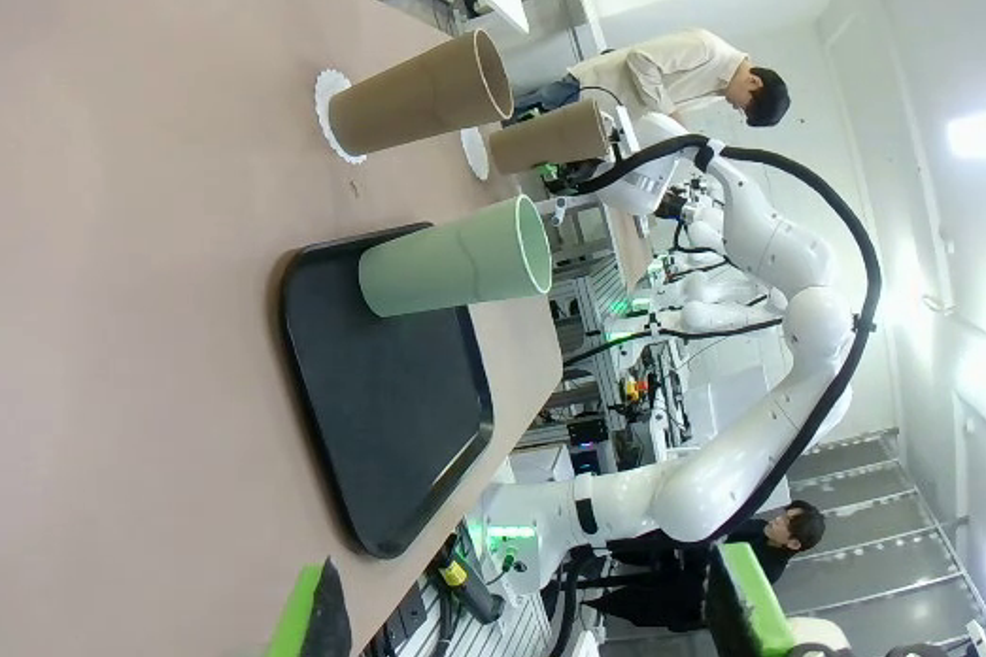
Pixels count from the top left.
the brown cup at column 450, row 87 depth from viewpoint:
559mm
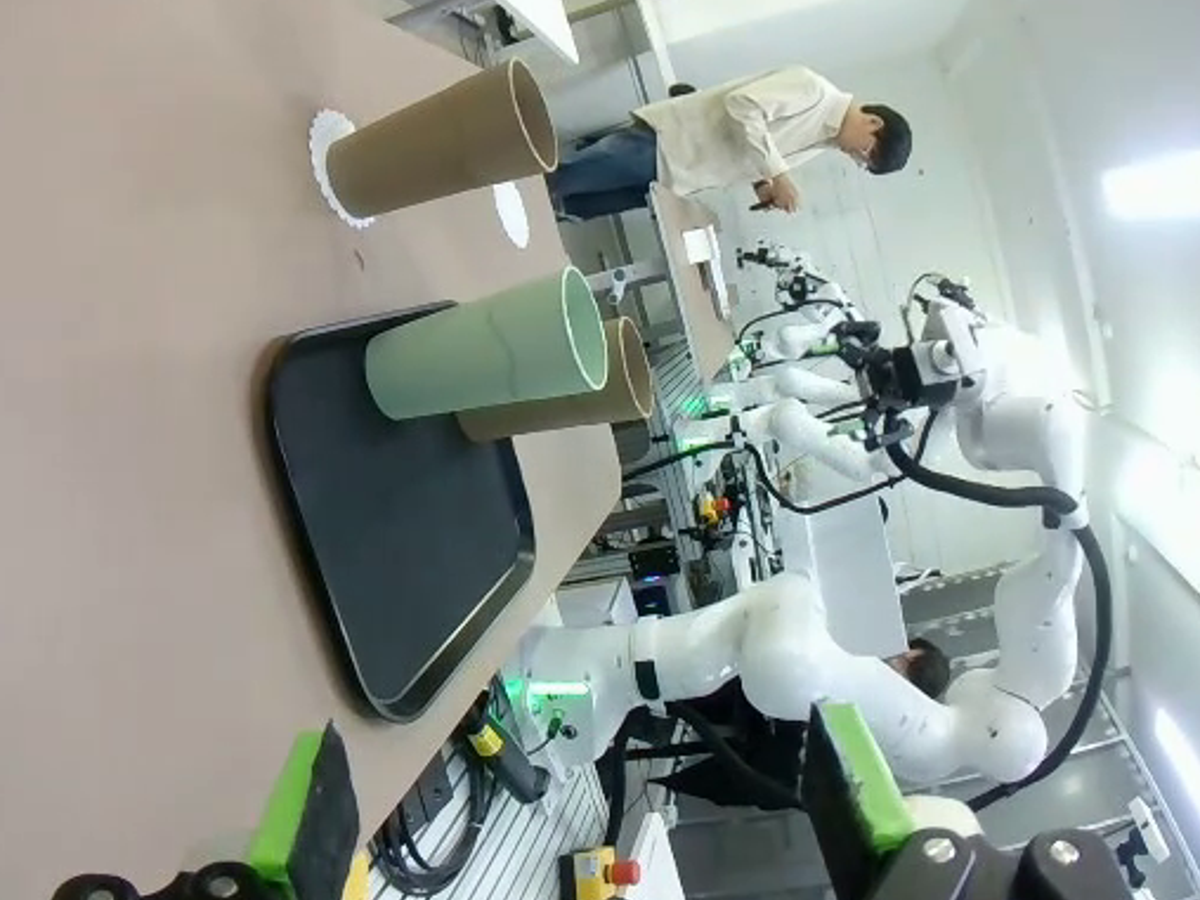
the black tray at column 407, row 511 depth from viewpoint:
621mm
